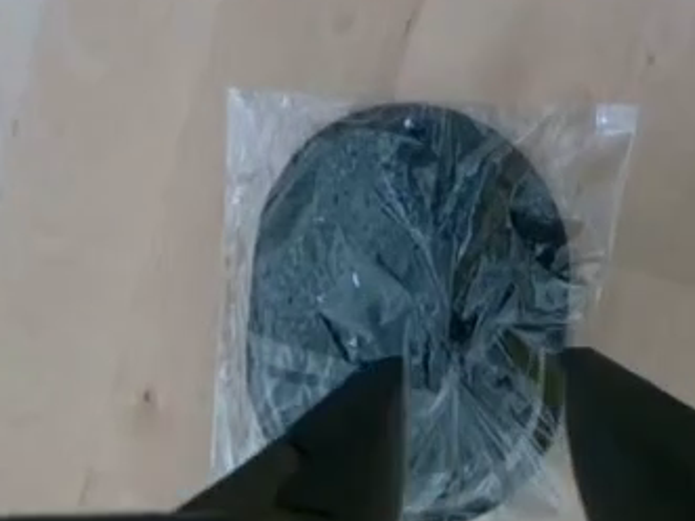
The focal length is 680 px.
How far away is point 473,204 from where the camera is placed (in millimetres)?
140

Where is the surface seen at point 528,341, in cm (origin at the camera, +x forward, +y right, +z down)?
(14.0, 3.8, 1.7)

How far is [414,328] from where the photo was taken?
5.63 inches

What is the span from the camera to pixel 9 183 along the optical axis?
19.2cm

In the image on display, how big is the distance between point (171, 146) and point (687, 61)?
0.122 metres

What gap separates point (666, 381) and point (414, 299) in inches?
2.29

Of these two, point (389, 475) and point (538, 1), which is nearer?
point (389, 475)

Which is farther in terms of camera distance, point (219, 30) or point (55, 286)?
point (55, 286)

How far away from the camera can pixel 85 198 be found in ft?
0.606

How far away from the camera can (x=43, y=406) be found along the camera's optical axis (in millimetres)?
196

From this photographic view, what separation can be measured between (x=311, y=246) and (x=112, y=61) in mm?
75

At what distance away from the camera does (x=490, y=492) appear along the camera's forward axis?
14.6cm

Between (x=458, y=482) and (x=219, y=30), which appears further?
(x=219, y=30)

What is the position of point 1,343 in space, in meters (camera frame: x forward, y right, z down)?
(0.198, -0.095, 0.023)

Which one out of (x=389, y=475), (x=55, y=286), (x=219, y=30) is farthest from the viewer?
(x=55, y=286)

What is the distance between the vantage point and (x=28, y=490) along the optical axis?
0.200 meters

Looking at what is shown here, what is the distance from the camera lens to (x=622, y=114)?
140mm

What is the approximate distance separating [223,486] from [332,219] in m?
0.089

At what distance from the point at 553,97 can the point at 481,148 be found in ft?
0.068

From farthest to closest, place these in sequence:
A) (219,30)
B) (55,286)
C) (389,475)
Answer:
(55,286), (219,30), (389,475)

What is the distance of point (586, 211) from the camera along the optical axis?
144 millimetres

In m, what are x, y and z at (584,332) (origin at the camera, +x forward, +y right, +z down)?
(0.147, 0.053, 0.016)
